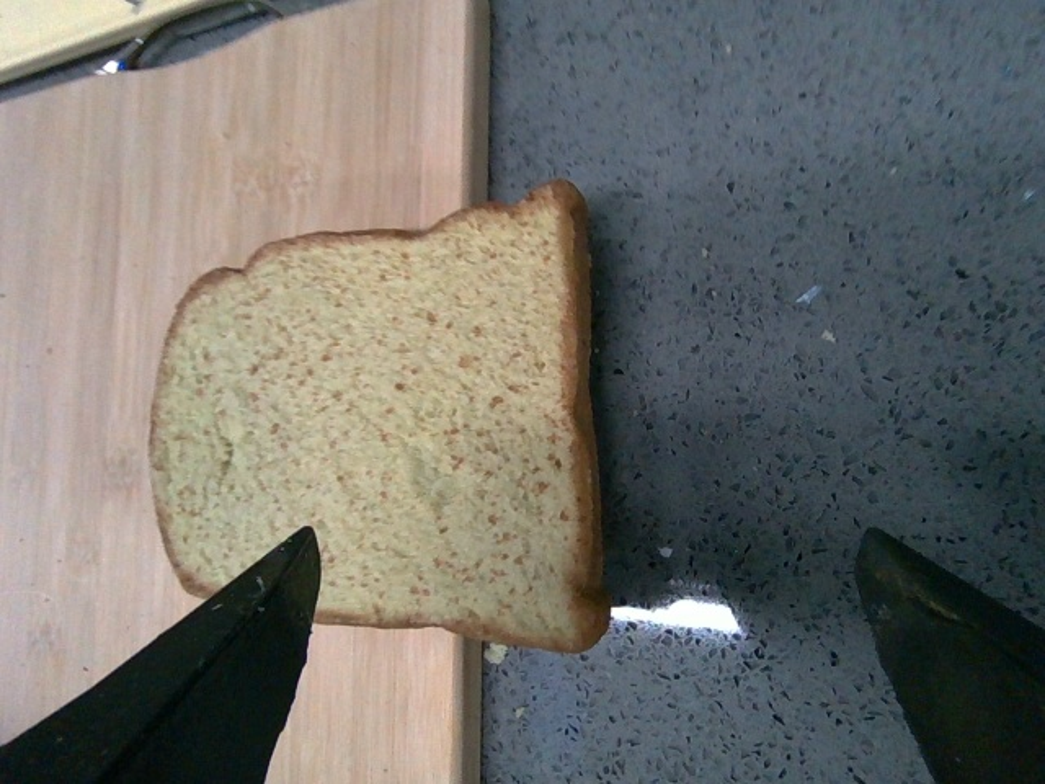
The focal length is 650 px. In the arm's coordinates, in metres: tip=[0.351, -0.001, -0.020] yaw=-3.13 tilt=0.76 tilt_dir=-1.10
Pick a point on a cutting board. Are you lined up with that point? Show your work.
Cutting board: pixel (338, 118)
Where the gripper would land if it went straight down: (669, 524)
Gap right in the picture ~ -0.099 m
Gap up in the picture ~ 0.126 m
Picture right, in the arm's axes = (cos(yaw), sin(yaw)) = (cos(-3.13), sin(-3.13)) = (-1.000, -0.012)
Picture up, in the arm's axes = (-sin(yaw), cos(yaw)) = (0.012, -1.000)
Move = gap right * picture right + gap up * picture up = -0.099 * (-1.000, -0.012) + 0.126 * (0.012, -1.000) = (0.101, -0.125) m
Goal = tip + move = (0.351, -0.001) + (0.101, -0.125) = (0.452, -0.126) m
Distance to move = sqrt(0.101**2 + (-0.125)**2) = 0.161 m
Lined up (within 0.02 m)? 0.161 >= 0.02, so no
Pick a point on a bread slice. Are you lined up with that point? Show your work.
Bread slice: pixel (371, 387)
Where the gripper would land if it went straight down: (669, 524)
Gap right in the picture ~ -0.074 m
Gap up in the picture ~ 0.036 m
Picture right, in the arm's axes = (cos(yaw), sin(yaw)) = (cos(-3.13), sin(-3.13)) = (-1.000, -0.012)
Picture up, in the arm's axes = (-sin(yaw), cos(yaw)) = (0.012, -1.000)
Move = gap right * picture right + gap up * picture up = -0.074 * (-1.000, -0.012) + 0.036 * (0.012, -1.000) = (0.074, -0.035) m
Goal = tip + move = (0.351, -0.001) + (0.074, -0.035) = (0.425, -0.036) m
Distance to move = sqrt(0.074**2 + (-0.035)**2) = 0.082 m
Lined up (within 0.02 m)? 0.082 >= 0.02, so no
